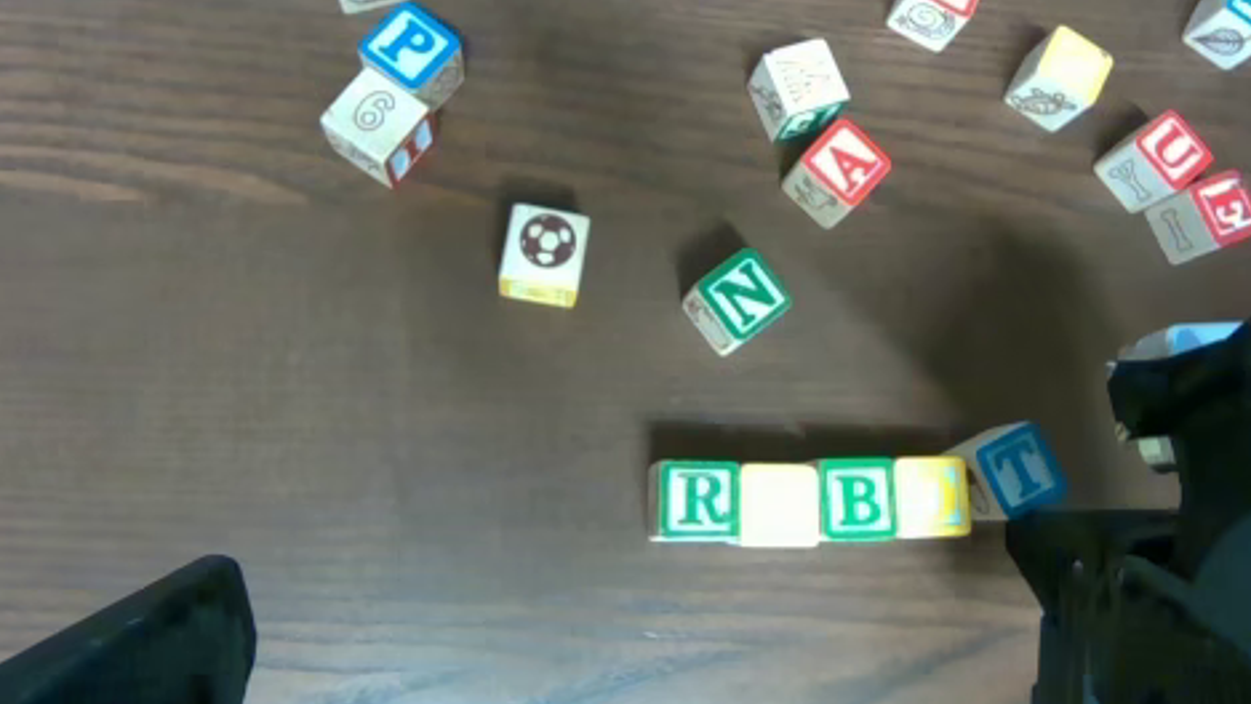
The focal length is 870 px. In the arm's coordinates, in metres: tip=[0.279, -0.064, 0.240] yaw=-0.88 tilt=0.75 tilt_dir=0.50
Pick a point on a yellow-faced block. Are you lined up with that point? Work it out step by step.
Yellow-faced block: at (777, 486)
Going straight down, the gripper lands at: (540, 563)
Offset right in the image ≈ 0.084 m
Offset up in the image ≈ 0.029 m
Image right, in the arm's axes = (cos(yaw), sin(yaw)) = (cos(-0.88), sin(-0.88)) = (0.637, -0.771)
Image up, in the arm's axes = (-sin(yaw), cos(yaw)) = (0.771, 0.637)
Move = offset right × image right + offset up × image up = 0.084 × (0.637, -0.771) + 0.029 × (0.771, 0.637) = (0.076, -0.046) m
Target = tip + move = (0.279, -0.064) + (0.076, -0.046) = (0.355, -0.110) m
Distance to move = √(0.076² + (-0.046)²) = 0.089 m
Lined up (within 0.02 m)? 0.089 ≥ 0.02, so no
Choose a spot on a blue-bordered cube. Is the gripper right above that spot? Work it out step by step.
Blue-bordered cube: at (409, 49)
Going straight down, the gripper lands at: (540, 563)
Offset right in the image ≈ -0.063 m
Offset up in the image ≈ 0.194 m
Image right, in the arm's axes = (cos(yaw), sin(yaw)) = (cos(-0.88), sin(-0.88)) = (0.637, -0.771)
Image up, in the arm's axes = (-sin(yaw), cos(yaw)) = (0.771, 0.637)
Move = offset right × image right + offset up × image up = -0.063 × (0.637, -0.771) + 0.194 × (0.771, 0.637) = (0.109, 0.172) m
Target = tip + move = (0.279, -0.064) + (0.109, 0.172) = (0.388, 0.108) m
Distance to move = √(0.109² + 0.172²) = 0.204 m
Lined up (within 0.02 m)? 0.204 ≥ 0.02, so no
